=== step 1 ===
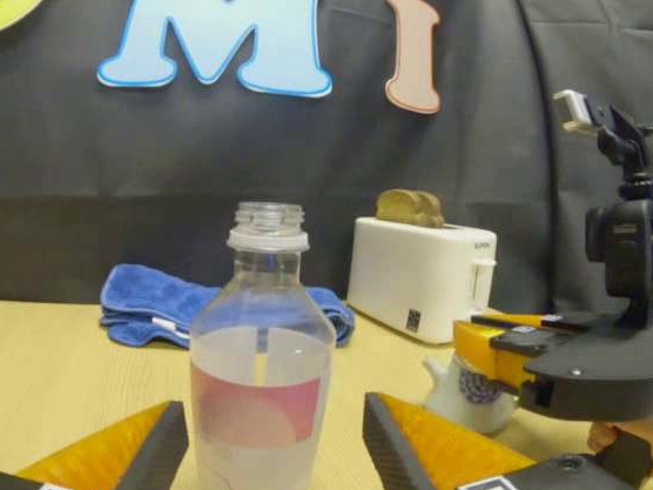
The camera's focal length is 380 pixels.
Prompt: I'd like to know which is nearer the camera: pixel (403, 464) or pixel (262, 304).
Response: Pixel (403, 464).

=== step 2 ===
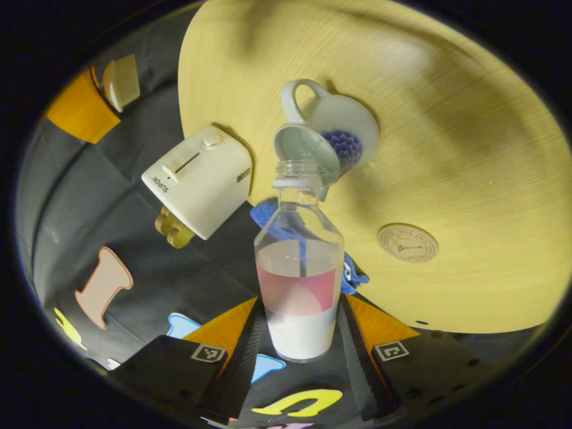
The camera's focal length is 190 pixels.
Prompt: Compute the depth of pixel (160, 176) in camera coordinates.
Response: Roughly 24.2 cm.

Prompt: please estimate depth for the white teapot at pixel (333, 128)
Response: Roughly 12.6 cm.

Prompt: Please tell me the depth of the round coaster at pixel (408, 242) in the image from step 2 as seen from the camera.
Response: Roughly 26.1 cm.

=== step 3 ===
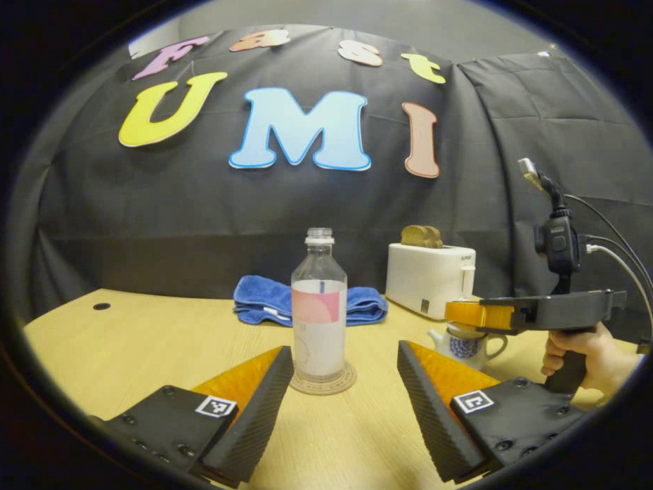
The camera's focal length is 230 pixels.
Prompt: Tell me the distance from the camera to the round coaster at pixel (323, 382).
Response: Roughly 23.2 cm.

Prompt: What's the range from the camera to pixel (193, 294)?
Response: Roughly 51.6 cm.

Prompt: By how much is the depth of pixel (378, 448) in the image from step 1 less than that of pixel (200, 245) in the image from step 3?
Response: 38.0 cm.

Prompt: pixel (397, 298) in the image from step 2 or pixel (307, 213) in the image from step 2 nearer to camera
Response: Pixel (307, 213) in the image from step 2.

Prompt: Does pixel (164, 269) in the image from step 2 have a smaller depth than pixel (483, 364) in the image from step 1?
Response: No.

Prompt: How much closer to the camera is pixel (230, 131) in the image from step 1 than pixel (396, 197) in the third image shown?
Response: 9.0 cm.

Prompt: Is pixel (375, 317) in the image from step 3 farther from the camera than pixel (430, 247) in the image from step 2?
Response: Yes.

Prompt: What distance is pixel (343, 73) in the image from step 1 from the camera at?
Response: Roughly 58.5 cm.

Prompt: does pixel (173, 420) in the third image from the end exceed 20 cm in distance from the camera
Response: No.

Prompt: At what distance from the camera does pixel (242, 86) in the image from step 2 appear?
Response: Roughly 21.6 cm.

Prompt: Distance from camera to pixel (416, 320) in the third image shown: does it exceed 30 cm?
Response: Yes.

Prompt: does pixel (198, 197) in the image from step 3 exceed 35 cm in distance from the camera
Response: Yes.

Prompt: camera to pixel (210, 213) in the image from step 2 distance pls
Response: Roughly 32.3 cm.

